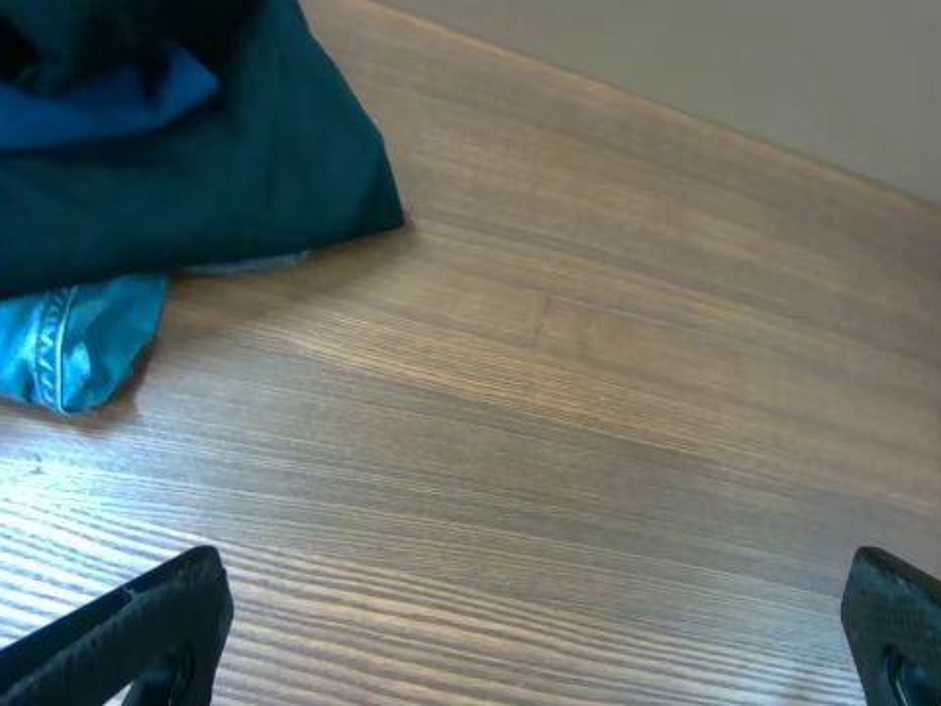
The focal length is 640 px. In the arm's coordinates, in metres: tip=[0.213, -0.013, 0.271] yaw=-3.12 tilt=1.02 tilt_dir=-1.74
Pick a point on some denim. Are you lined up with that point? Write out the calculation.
Denim: pixel (49, 344)
Spot straight below the gripper: (377, 682)
Offset right in the image: about -0.183 m
Offset up in the image: about 0.140 m
Image right, in the arm's axes = (cos(yaw), sin(yaw)) = (cos(-3.12), sin(-3.12)) = (-1.000, -0.022)
Image up, in the arm's axes = (-sin(yaw), cos(yaw)) = (0.022, -1.000)
Move = offset right * image right + offset up * image up = -0.183 * (-1.000, -0.022) + 0.140 * (0.022, -1.000) = (0.186, -0.136) m
Target = tip + move = (0.213, -0.013) + (0.186, -0.136) = (0.399, -0.149) m
Length of the move = sqrt(0.186^2 + (-0.136)^2) = 0.230 m
Lined up (within 0.02 m)? 0.230 >= 0.02, so no
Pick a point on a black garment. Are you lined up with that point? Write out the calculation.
Black garment: pixel (151, 159)
Spot straight below the gripper: (377, 682)
Offset right in the image: about -0.159 m
Offset up in the image: about 0.239 m
Image right, in the arm's axes = (cos(yaw), sin(yaw)) = (cos(-3.12), sin(-3.12)) = (-1.000, -0.022)
Image up, in the arm's axes = (-sin(yaw), cos(yaw)) = (0.022, -1.000)
Move = offset right * image right + offset up * image up = -0.159 * (-1.000, -0.022) + 0.239 * (0.022, -1.000) = (0.164, -0.236) m
Target = tip + move = (0.213, -0.013) + (0.164, -0.236) = (0.377, -0.249) m
Length of the move = sqrt(0.164^2 + (-0.236)^2) = 0.287 m
Lined up (within 0.02 m)? 0.287 >= 0.02, so no
